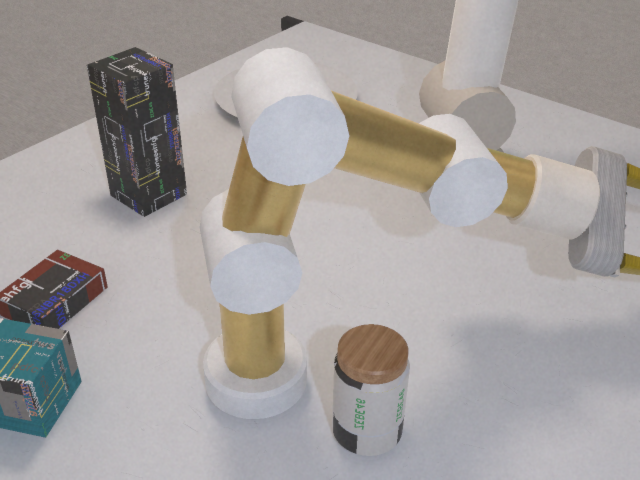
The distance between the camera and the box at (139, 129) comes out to 0.90 metres.
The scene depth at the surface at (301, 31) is 1.44 metres.
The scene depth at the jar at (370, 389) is 0.63 metres.
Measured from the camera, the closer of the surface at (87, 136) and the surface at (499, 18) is the surface at (499, 18).
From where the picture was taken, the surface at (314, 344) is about 0.80 metres away.
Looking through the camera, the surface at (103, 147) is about 0.96 metres away.
